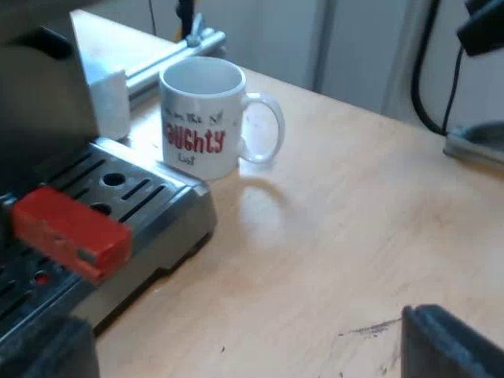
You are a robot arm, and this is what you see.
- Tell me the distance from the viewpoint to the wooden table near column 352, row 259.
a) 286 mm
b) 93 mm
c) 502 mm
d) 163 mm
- c
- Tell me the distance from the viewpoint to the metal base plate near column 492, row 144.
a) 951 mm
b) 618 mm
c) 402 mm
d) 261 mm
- b
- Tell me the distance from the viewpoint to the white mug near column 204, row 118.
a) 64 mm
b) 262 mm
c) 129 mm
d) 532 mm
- d
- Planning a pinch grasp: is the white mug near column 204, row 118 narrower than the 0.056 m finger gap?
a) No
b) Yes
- a
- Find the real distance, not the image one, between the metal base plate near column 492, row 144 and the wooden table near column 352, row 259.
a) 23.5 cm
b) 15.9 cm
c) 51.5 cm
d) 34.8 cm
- a
